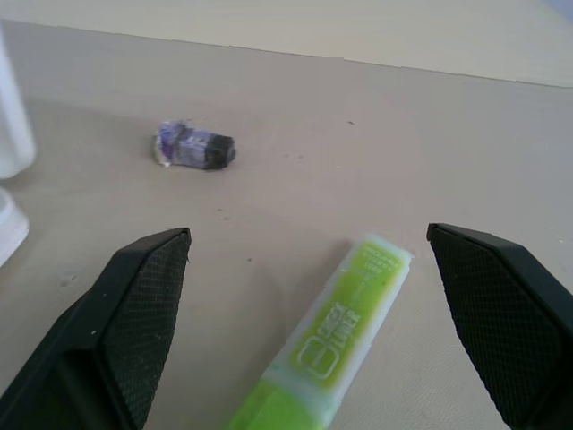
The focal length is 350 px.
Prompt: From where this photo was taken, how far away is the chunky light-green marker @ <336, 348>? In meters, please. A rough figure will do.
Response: 0.12 m

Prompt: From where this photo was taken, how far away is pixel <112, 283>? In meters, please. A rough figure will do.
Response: 0.07 m

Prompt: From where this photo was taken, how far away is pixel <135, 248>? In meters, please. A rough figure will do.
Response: 0.08 m

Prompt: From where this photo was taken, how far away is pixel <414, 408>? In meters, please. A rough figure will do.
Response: 0.12 m

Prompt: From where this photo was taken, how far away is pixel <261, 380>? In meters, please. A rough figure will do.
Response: 0.11 m

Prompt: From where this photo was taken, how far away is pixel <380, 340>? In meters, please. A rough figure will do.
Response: 0.13 m

